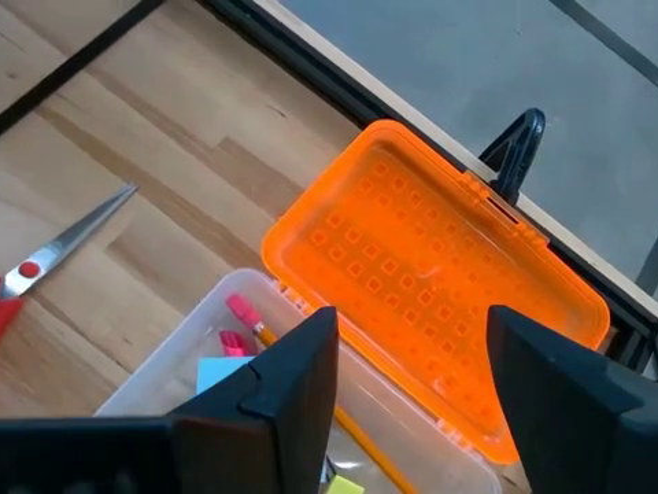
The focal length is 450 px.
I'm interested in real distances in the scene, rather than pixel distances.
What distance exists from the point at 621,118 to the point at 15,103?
5.273ft

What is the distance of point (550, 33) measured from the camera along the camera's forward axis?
55.51 inches

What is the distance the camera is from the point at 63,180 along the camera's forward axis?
315 mm

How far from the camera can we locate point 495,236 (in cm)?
32.4

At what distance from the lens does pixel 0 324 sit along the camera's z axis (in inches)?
11.28

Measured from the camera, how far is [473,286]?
1.064ft

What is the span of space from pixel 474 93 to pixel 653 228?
2.301 ft

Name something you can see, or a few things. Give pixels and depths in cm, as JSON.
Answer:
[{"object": "thin pencil", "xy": [369, 446], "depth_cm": 29.1}, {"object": "pink pen", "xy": [235, 343], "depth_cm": 29.1}]

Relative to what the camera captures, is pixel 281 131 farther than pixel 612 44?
No

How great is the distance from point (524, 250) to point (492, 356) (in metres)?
0.242

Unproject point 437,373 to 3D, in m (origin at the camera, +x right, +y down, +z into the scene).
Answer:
(0.078, 0.090, 0.308)

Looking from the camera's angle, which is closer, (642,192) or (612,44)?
(642,192)

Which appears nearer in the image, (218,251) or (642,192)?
(218,251)

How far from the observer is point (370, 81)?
35.2 cm

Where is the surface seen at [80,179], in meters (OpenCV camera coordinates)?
(-0.165, -0.045, 0.316)

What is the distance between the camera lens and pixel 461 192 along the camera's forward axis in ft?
1.044

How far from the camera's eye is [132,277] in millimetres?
304

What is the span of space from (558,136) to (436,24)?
20.45 inches
